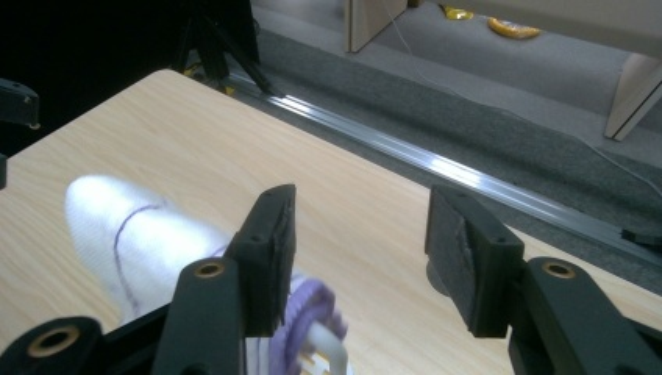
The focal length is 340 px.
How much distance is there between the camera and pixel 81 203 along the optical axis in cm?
15.3

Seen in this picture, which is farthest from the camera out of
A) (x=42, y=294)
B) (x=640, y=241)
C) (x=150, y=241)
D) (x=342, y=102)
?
(x=342, y=102)

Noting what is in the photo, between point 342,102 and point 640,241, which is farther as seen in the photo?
point 342,102

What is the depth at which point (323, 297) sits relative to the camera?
0.132 meters

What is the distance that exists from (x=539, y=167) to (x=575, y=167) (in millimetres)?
130

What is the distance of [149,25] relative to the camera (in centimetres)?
118.7

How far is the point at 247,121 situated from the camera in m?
0.484

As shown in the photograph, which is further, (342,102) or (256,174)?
(342,102)

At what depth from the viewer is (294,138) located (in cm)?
46.1

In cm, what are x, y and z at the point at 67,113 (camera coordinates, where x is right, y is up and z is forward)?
(-83.8, 23.7, 107.6)

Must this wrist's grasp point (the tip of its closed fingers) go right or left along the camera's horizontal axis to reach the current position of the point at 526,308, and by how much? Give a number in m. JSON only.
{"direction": "right", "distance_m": 0.031}

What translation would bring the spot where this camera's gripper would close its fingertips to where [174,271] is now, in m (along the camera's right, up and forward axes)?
(-0.071, -0.027, 0.023)

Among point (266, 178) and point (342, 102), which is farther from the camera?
point (342, 102)

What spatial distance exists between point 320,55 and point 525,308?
5.862ft

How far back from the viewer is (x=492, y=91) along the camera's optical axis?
1.514 meters

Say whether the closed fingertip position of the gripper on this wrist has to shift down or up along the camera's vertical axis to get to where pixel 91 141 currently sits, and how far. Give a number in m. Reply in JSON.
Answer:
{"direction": "up", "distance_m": 0.070}

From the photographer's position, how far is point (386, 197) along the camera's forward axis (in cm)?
39.5

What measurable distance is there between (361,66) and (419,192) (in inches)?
54.24

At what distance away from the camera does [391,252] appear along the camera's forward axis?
0.352 metres

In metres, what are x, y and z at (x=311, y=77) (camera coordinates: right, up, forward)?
(-0.089, 0.520, 1.603)

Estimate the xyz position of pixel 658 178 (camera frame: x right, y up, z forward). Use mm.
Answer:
(1156, 30, 1191)

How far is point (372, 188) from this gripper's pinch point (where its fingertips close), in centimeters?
29.5

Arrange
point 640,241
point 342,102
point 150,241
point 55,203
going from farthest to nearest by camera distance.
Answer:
point 342,102, point 640,241, point 55,203, point 150,241

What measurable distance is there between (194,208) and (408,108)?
4.008 ft

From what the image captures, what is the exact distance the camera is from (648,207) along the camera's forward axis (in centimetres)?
112.2

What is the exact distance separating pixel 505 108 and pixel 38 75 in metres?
1.644

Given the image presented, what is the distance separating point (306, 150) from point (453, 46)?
1.607 m
